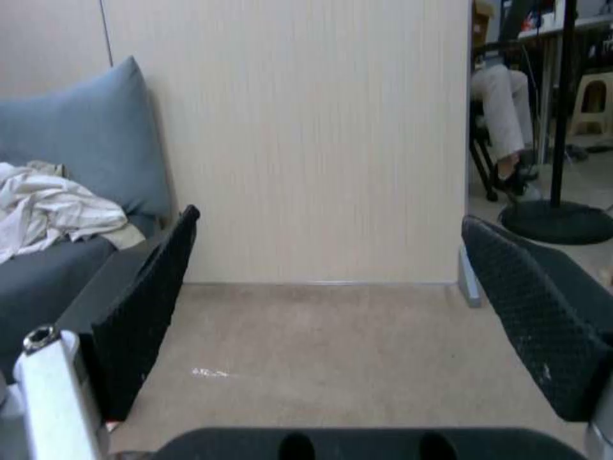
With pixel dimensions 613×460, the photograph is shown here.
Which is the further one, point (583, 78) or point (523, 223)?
point (583, 78)

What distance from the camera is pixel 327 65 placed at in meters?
1.009

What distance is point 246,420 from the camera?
0.718 meters

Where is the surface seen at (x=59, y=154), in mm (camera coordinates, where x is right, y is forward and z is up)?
(-889, 1115, 200)

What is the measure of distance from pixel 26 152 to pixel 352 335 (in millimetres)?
1272

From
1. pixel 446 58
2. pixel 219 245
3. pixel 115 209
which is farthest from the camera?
pixel 219 245

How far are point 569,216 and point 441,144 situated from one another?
0.779m

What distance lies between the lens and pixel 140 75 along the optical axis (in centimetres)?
109.1

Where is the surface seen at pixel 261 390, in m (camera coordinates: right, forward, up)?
(-0.114, 0.785, -0.306)

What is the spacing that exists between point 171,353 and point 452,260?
0.941 meters

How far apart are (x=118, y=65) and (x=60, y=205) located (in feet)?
1.300

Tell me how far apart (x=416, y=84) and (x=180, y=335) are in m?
0.970

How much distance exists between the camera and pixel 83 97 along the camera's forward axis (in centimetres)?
107.8

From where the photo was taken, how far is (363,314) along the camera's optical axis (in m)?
1.001

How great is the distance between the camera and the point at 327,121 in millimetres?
1047

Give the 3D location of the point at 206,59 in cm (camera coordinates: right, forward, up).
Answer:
(-35.1, 109.0, 44.4)

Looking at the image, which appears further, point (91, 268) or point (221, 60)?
point (221, 60)

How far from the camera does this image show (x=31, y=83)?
1.273 metres

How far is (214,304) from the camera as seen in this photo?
116.1cm

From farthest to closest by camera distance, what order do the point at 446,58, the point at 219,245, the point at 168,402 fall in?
the point at 219,245 > the point at 446,58 > the point at 168,402

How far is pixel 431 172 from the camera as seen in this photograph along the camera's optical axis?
1.015 meters

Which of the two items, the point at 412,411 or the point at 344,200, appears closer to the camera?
the point at 412,411

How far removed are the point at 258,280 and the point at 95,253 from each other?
0.552 meters
